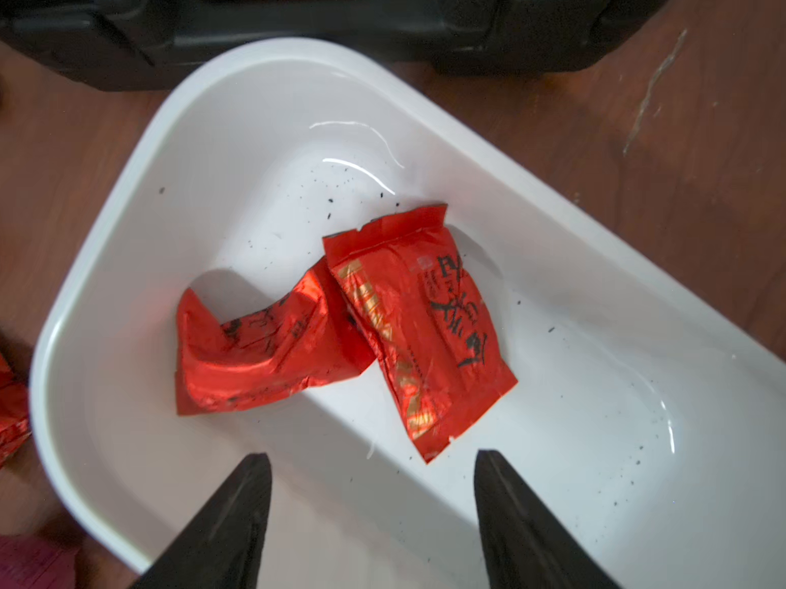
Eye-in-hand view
Input: Estimate the red packet @ (395, 264)'s real width, not how big it looks in the image. No need to be exact.
Output: 50mm.
Input: How long is the red packet @ (395, 264) physically? No need to be exact.
Output: 88mm.
